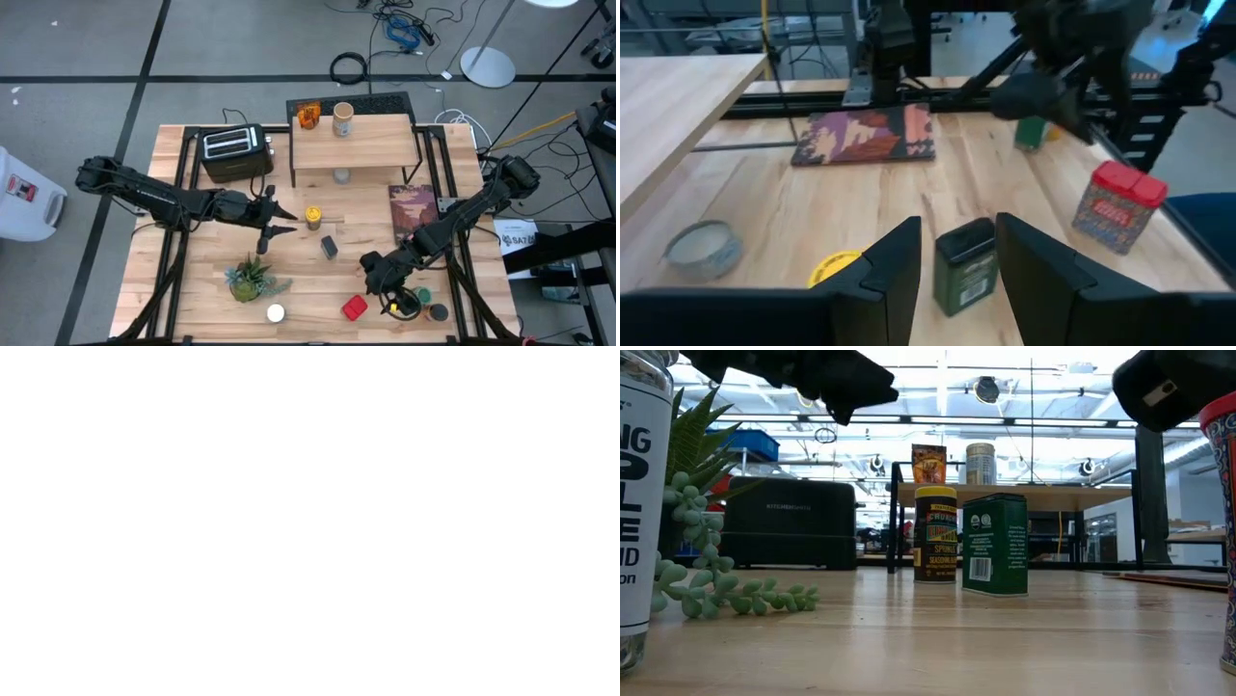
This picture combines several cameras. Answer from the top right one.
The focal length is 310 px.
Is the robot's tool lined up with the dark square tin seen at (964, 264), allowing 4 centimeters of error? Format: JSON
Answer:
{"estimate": false}
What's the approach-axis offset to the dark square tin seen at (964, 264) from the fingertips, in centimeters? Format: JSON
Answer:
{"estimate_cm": 10.9}
